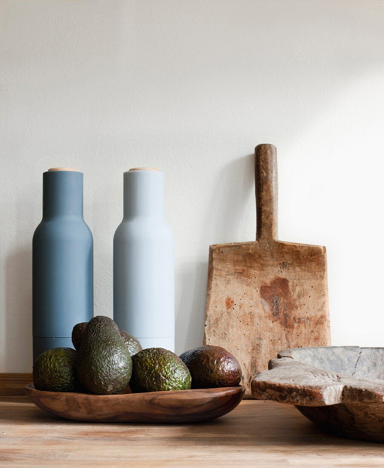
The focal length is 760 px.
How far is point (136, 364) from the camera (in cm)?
73.8
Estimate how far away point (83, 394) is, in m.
0.725
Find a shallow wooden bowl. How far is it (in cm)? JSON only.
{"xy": [140, 404], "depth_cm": 72.1}
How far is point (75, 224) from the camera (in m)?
0.858
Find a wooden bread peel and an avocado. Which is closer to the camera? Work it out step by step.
Wooden bread peel: pixel (266, 286), depth ~ 89.6 cm
Avocado: pixel (103, 357), depth ~ 71.3 cm
Depths: 71.3 < 89.6
Closer to the camera: avocado
